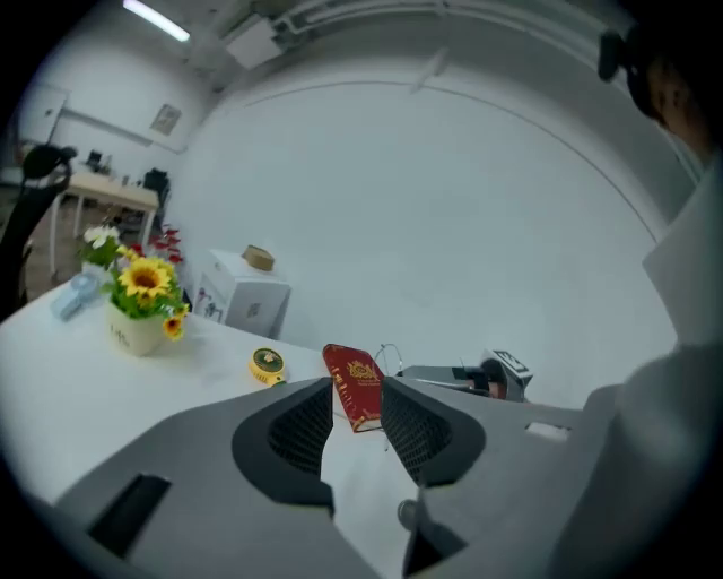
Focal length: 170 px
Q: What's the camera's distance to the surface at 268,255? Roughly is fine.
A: Approx. 744 mm.
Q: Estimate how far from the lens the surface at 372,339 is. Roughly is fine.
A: Approx. 669 mm.
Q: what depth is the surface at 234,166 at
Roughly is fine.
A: Approx. 1100 mm.
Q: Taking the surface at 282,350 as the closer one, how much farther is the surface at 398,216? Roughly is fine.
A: Approx. 172 mm.
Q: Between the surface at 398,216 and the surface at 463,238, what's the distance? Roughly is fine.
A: Approx. 264 mm.
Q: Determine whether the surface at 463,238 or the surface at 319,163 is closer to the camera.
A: The surface at 463,238.
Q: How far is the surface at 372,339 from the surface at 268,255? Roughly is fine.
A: Approx. 612 mm.
